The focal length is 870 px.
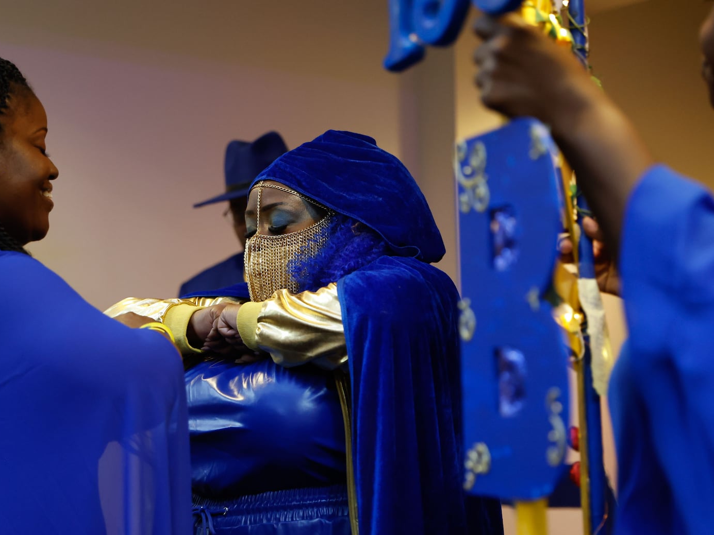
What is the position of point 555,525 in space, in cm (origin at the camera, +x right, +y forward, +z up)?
(76, 336, -99)

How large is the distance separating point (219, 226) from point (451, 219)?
1014mm

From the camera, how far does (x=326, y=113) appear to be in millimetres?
3978

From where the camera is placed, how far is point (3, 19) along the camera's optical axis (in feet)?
10.9

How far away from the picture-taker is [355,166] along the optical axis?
194 cm

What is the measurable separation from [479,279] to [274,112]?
314 centimetres

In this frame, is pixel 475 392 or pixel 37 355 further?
pixel 37 355

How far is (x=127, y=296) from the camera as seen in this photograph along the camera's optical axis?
3.60 metres

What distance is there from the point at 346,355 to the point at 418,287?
203mm

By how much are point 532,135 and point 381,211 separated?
1.07 metres

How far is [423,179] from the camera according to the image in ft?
13.0

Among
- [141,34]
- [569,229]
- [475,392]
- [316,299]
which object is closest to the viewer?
[475,392]

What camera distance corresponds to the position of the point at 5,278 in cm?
121

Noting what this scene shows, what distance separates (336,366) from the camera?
5.62 ft

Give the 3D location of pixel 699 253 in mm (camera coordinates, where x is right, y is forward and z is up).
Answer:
(278, 714, 12)

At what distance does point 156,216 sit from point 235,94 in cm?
66

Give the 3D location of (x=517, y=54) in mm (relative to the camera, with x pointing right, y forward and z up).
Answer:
(147, 801, 195)

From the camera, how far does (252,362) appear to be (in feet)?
6.02

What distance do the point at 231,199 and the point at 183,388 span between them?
6.49ft

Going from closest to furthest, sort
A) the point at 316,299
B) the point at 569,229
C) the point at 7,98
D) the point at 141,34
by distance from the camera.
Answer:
the point at 569,229
the point at 7,98
the point at 316,299
the point at 141,34

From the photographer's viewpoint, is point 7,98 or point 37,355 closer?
point 37,355

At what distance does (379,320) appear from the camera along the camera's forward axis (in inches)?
65.8

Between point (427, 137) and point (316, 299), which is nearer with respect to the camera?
point (316, 299)
